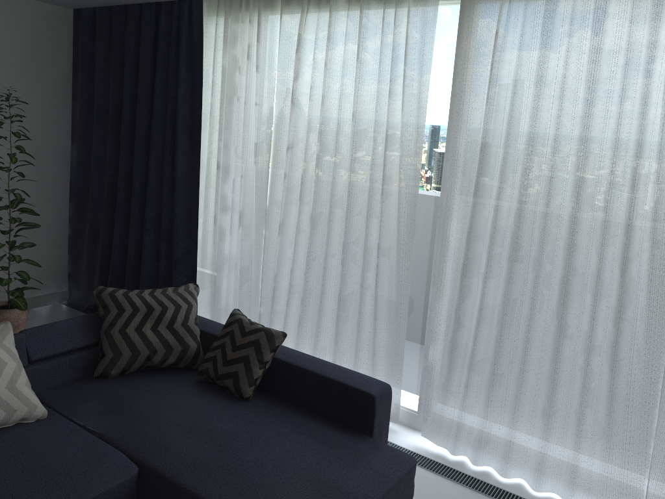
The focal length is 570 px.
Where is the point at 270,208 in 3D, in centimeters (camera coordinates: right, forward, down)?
(-41, 384, -27)

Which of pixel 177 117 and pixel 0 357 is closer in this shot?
pixel 0 357

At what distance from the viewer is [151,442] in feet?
8.40

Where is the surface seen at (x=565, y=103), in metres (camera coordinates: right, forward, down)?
(1.11, 2.68, -0.69)

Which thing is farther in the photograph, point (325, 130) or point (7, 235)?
point (7, 235)

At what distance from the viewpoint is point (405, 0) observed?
3.10 metres

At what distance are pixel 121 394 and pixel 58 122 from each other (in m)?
2.90

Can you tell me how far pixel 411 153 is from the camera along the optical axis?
3235mm

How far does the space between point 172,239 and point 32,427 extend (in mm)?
2010

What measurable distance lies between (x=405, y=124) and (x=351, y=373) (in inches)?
54.6

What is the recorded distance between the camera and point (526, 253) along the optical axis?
290cm

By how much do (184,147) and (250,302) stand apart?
1.23 m

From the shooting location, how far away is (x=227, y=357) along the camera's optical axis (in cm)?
308

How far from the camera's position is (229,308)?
4168mm

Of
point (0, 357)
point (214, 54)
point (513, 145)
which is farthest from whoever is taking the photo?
point (214, 54)

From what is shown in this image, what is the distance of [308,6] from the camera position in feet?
11.3

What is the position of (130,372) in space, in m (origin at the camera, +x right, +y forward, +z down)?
(-1.11, 3.21, 0.67)

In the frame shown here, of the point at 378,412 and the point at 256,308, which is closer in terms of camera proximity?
the point at 378,412

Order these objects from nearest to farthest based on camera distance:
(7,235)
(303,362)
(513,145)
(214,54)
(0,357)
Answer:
(0,357) < (513,145) < (303,362) < (214,54) < (7,235)

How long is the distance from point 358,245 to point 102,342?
154 cm

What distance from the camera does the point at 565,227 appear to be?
9.07ft

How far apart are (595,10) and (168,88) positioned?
2.91 m

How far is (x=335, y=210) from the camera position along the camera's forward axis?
3.56 m
